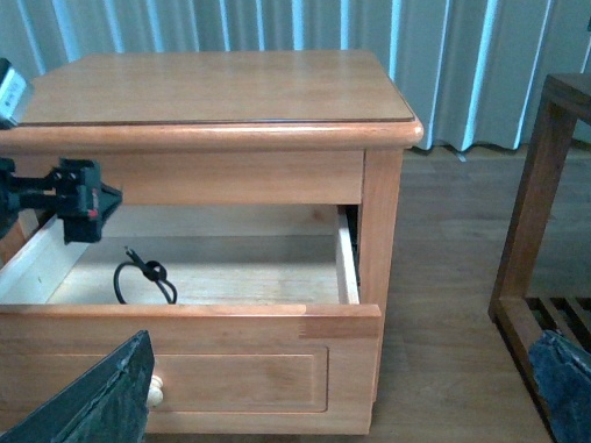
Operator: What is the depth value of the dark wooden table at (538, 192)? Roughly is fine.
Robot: 74 cm
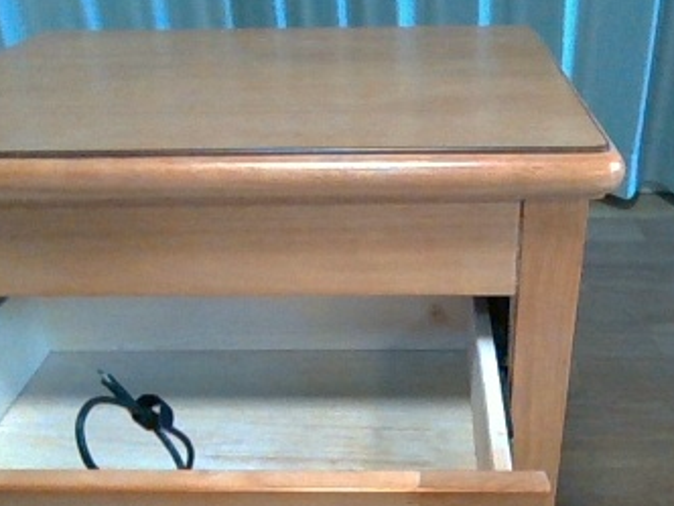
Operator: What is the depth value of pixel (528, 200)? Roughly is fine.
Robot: 44 cm
